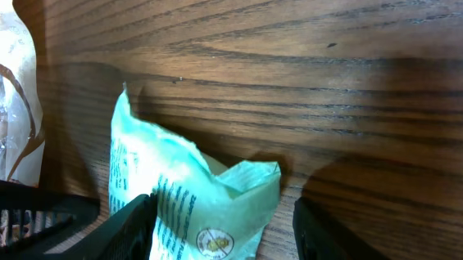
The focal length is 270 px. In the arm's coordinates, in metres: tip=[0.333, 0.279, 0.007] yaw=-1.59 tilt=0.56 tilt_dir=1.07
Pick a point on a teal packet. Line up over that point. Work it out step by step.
Teal packet: pixel (218, 199)
Where the gripper would land: (225, 209)
Error right in the picture ≈ 0.001 m
Error up in the picture ≈ 0.007 m
Picture right, in the arm's axes = (cos(yaw), sin(yaw)) = (cos(-1.59), sin(-1.59)) = (-0.019, -1.000)
Picture up, in the arm's axes = (-sin(yaw), cos(yaw)) = (1.000, -0.019)
Move = error right × picture right + error up × picture up = 0.001 × (-0.019, -1.000) + 0.007 × (1.000, -0.019) = (0.007, -0.001) m
New position = tip + move = (0.333, 0.279) + (0.007, -0.001) = (0.340, 0.278) m
Length of the move = √(0.007² + (-0.001)²) = 0.007 m
Lined up already (within 0.02 m)? 0.007 < 0.02, so yes
